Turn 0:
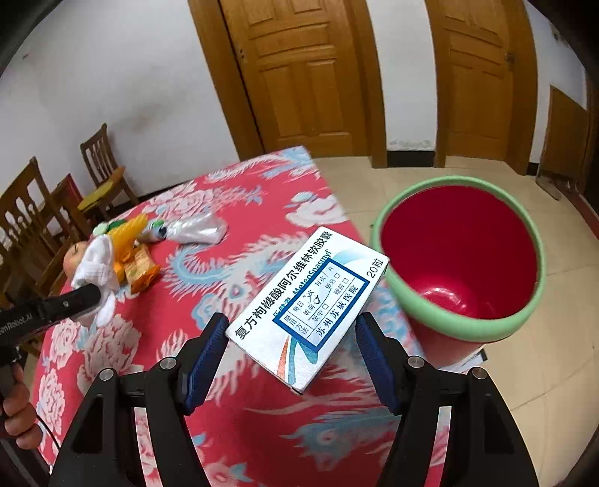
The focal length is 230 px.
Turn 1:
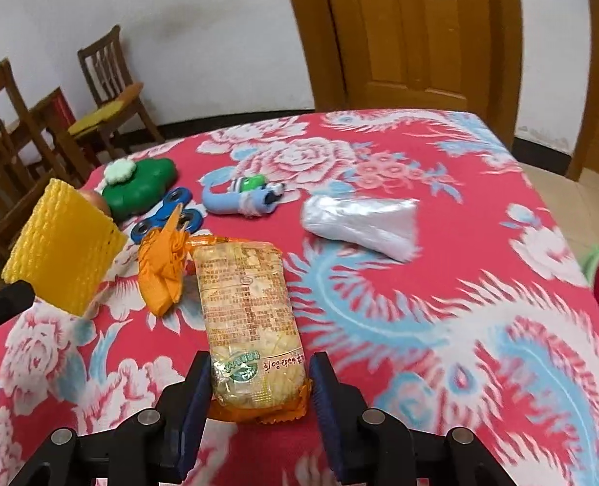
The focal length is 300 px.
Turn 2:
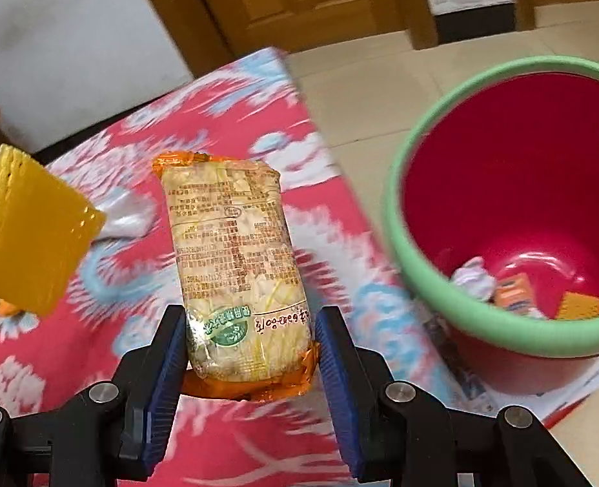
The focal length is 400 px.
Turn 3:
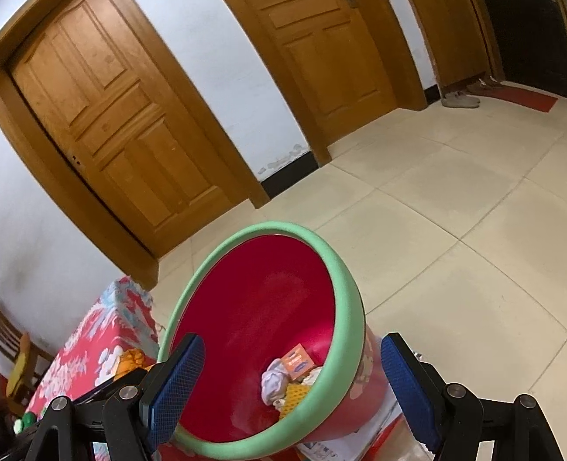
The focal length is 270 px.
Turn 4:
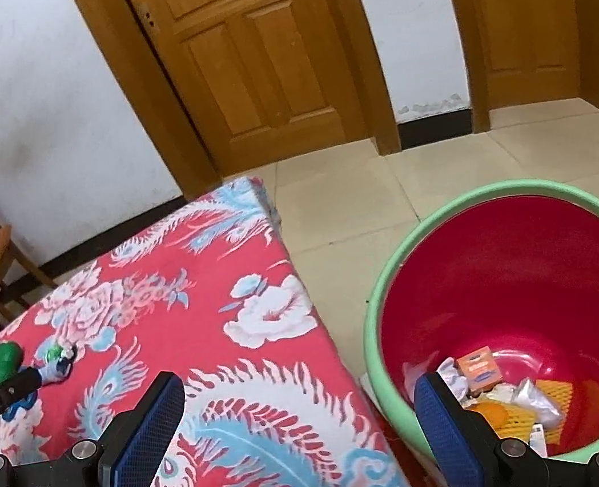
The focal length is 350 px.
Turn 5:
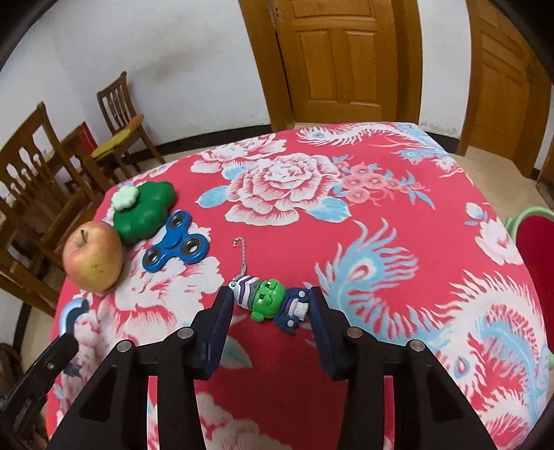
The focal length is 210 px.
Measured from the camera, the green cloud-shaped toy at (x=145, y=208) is 20.2 cm away.
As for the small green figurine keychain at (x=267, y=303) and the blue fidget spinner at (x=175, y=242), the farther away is the blue fidget spinner.
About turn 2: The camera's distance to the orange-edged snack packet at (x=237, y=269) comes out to 12.4 cm.
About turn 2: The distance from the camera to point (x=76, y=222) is 19.4 cm.
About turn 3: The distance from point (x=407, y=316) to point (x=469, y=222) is 43.6 cm.
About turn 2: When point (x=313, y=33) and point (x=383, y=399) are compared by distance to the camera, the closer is point (x=383, y=399).
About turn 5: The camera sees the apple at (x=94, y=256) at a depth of 13.9 cm.
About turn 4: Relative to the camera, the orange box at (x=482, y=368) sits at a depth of 36.5 cm.
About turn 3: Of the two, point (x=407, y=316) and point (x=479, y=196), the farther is point (x=479, y=196).
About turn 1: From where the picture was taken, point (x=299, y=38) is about 115.7 cm away.
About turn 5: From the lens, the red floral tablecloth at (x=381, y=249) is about 14.3 cm away.
